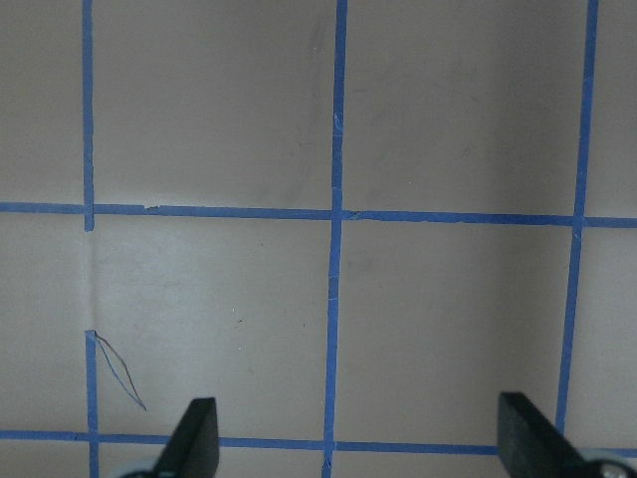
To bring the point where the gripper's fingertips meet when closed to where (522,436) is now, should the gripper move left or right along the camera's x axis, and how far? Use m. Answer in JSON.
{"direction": "right", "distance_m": 0.044}

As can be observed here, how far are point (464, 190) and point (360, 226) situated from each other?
10.7 centimetres

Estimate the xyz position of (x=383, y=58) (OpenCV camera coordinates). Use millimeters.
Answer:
(60, -173, 444)

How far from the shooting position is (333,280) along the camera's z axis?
0.466 m

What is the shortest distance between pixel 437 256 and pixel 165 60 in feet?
1.073

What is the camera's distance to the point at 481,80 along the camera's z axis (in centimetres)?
44.5

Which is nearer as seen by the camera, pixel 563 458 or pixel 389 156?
pixel 563 458

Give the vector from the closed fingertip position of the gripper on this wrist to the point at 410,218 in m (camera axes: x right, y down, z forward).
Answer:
(0.077, -0.078, 0.299)

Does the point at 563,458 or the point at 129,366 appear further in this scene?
the point at 129,366

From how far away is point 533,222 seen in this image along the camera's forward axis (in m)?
0.458

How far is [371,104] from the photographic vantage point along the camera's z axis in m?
0.448

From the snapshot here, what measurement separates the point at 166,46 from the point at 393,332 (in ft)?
1.175

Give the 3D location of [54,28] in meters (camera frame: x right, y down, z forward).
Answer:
(-0.257, -0.203, 0.444)

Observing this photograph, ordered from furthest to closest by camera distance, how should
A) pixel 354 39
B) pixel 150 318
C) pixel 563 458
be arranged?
pixel 150 318, pixel 354 39, pixel 563 458

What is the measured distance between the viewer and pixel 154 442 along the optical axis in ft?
1.590

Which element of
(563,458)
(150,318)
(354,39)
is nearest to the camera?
(563,458)

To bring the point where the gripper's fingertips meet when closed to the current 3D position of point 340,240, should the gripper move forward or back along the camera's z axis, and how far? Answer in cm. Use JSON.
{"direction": "forward", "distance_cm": 30.2}

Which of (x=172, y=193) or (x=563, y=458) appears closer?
(x=563, y=458)

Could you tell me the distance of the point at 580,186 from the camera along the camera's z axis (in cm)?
45.4

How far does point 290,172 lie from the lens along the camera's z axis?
0.456 meters

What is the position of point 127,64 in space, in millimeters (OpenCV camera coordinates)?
(-186, -169, 447)

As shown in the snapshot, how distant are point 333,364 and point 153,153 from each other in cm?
27.8

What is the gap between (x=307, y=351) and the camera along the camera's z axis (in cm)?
47.3

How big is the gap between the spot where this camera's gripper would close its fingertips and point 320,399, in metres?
0.336

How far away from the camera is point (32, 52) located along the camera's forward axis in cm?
44.6

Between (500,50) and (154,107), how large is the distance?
33.7cm

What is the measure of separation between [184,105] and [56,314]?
0.250 m
